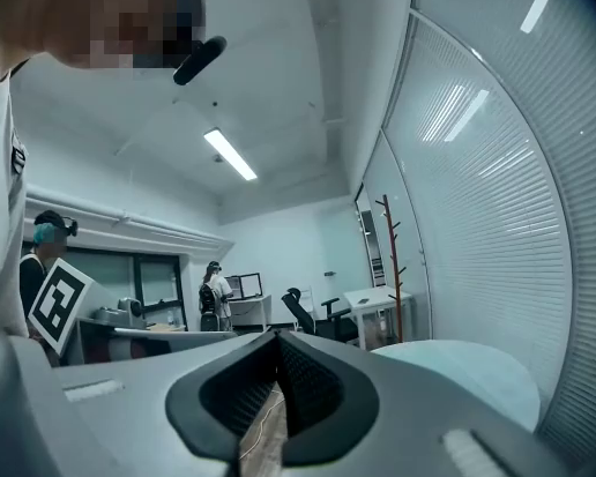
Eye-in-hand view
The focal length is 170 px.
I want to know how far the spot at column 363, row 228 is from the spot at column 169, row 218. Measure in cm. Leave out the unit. 372.4
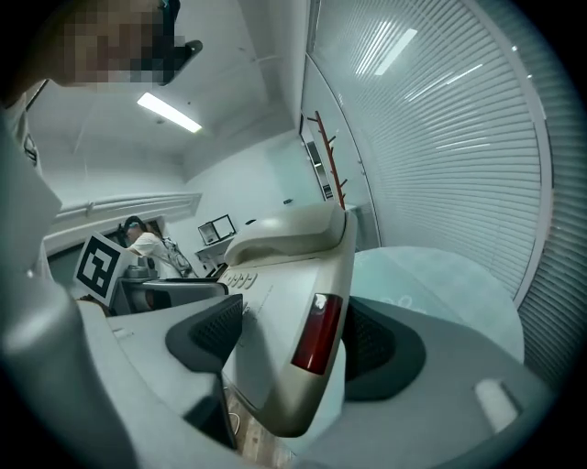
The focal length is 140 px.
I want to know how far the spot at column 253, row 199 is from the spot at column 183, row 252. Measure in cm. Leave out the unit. 211.1
